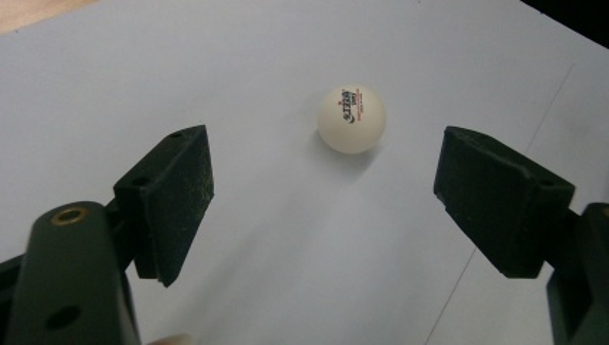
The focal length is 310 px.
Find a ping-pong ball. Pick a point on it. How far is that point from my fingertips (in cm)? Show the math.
Where the fingertips would meet: at (317, 158), depth ≈ 10.8 cm
Ping-pong ball: at (352, 121), depth ≈ 16.4 cm
Forward = object depth - fingertip depth = 16.4 - 10.8 = 5.6 cm
Right of the fingertips ≈ 2.1 cm
Down from the fingertips ≈ -2.2 cm
Distance = √(forward² + right² + down²) = √(5.6² + 2.1² + (-2.2)²) = 6.4 cm
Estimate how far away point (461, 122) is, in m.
0.229
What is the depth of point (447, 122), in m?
0.226
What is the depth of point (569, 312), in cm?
6.5
